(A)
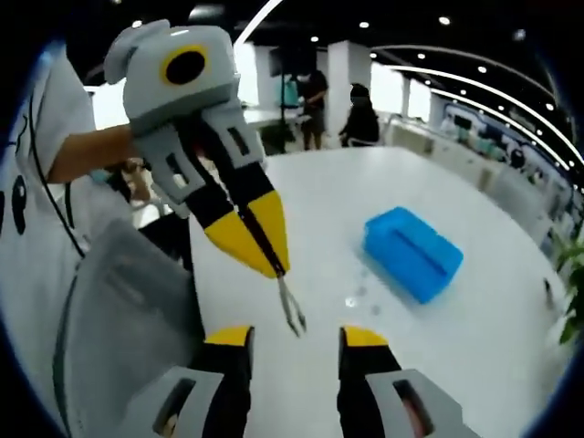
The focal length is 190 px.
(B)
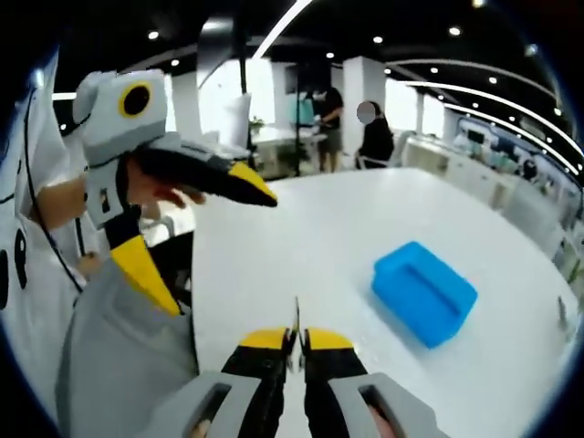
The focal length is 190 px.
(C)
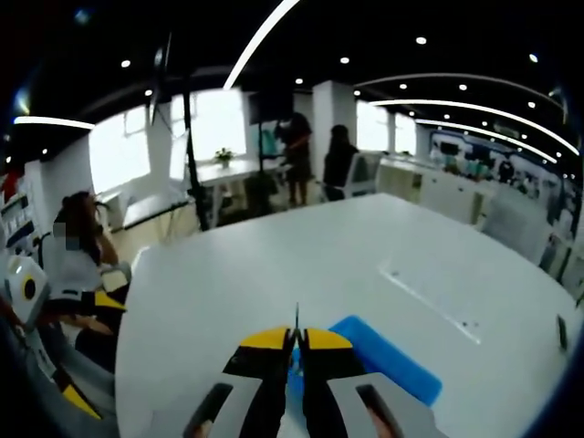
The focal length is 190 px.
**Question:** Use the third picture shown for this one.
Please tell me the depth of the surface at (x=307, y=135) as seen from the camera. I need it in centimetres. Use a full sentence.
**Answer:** The surface at (x=307, y=135) sits 223.3 cm from the camera.

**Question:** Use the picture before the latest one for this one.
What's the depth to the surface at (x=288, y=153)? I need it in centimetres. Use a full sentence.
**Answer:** The surface at (x=288, y=153) lies at roughly 253.2 cm from the camera.

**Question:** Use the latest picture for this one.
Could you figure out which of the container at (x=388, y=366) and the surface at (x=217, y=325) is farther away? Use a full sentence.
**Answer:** When the container at (x=388, y=366) and the surface at (x=217, y=325) are compared by camera distance, the farther is the surface at (x=217, y=325).

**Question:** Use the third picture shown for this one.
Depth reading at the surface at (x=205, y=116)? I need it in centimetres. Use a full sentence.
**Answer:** The camera is separated from the surface at (x=205, y=116) by 317.9 cm.

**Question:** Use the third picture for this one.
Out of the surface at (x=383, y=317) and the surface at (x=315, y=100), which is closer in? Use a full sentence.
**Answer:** Measured from the camera, the closer of the surface at (x=383, y=317) and the surface at (x=315, y=100) is the surface at (x=383, y=317).

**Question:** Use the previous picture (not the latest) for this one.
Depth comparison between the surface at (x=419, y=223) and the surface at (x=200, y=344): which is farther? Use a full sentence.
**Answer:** For the surface at (x=419, y=223) versus the surface at (x=200, y=344), the deeper object is the surface at (x=419, y=223).

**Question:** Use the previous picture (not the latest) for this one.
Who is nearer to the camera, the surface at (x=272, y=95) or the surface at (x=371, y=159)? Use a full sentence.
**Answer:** Between the surface at (x=272, y=95) and the surface at (x=371, y=159), the lens is nearest to the surface at (x=371, y=159).

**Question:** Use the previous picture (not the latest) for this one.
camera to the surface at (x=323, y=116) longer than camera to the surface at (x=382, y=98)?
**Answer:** no

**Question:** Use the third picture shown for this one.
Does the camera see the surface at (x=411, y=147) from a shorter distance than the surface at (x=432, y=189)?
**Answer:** no

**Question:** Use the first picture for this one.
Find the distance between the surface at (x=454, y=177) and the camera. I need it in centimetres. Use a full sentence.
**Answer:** The camera's distance to the surface at (x=454, y=177) comes out to 70.0 cm.

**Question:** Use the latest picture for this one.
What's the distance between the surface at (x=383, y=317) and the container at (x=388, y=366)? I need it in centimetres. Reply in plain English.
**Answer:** Straight-line distance, the surface at (x=383, y=317) to the container at (x=388, y=366): 11.2 cm.

